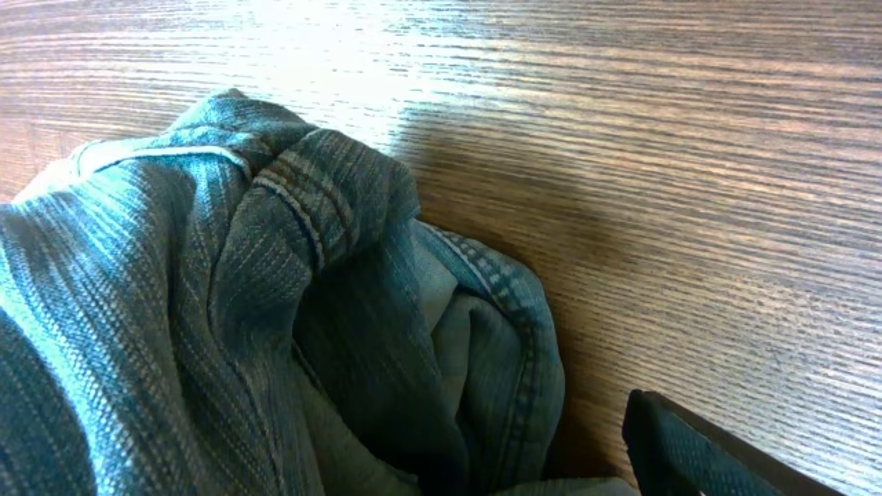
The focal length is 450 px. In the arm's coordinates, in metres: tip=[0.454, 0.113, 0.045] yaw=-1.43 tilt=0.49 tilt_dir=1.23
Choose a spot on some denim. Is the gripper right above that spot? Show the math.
Denim: at (270, 342)
Spot straight below the gripper: (494, 342)
Gap right in the image ≈ -0.019 m
Gap up in the image ≈ 0.021 m
Image right, in the arm's axes = (cos(yaw), sin(yaw)) = (cos(-1.43), sin(-1.43)) = (0.140, -0.990)
Image up, in the arm's axes = (-sin(yaw), cos(yaw)) = (0.990, 0.140)
Move = gap right × image right + gap up × image up = -0.019 × (0.140, -0.990) + 0.021 × (0.990, 0.140) = (0.018, 0.022) m
New position = tip + move = (0.454, 0.113) + (0.018, 0.022) = (0.472, 0.135) m
Length of the move = √(0.018² + 0.022²) = 0.028 m
Lined up (within 0.02 m)? 0.028 ≥ 0.02, so no
